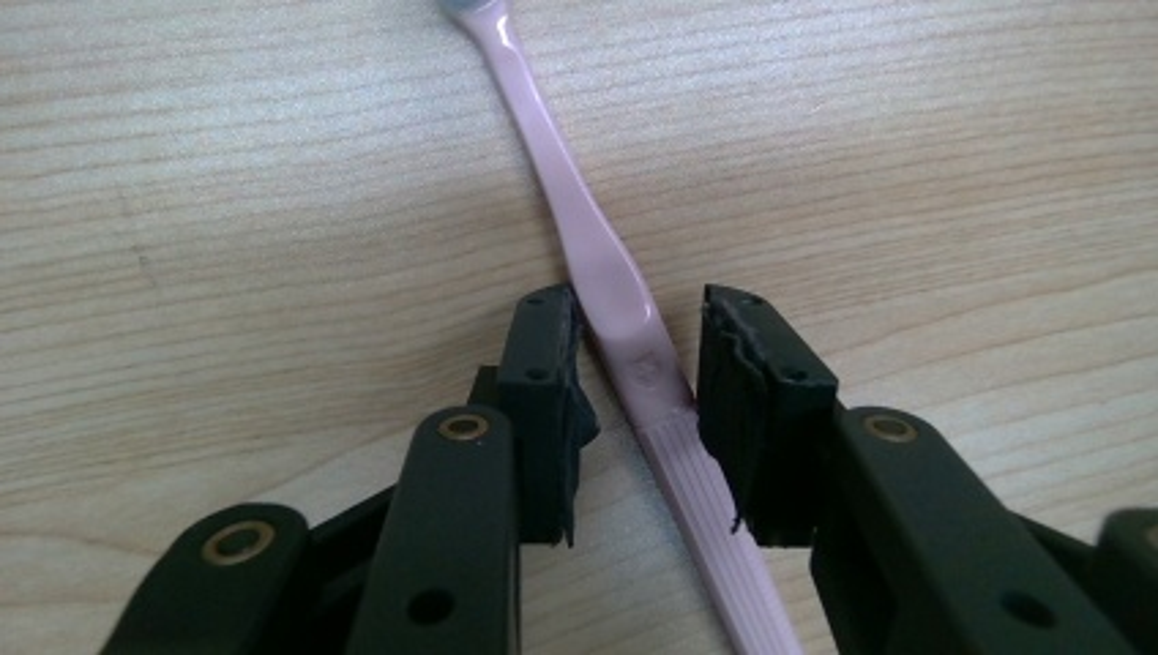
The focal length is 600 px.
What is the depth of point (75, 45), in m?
0.090
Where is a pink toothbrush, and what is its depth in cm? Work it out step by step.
Location: (610, 279)
Opposite edges: (594, 339), (656, 310)
Apparent span = sqrt((656 - 594)^2 + (339 - 310)^2) = 68 px
True span: about 1.0 cm
Distance = focal length * true span / apparent span = 600 * 1.0 / 68 = 8.8 cm
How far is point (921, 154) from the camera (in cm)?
10.9
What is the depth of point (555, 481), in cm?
7.3
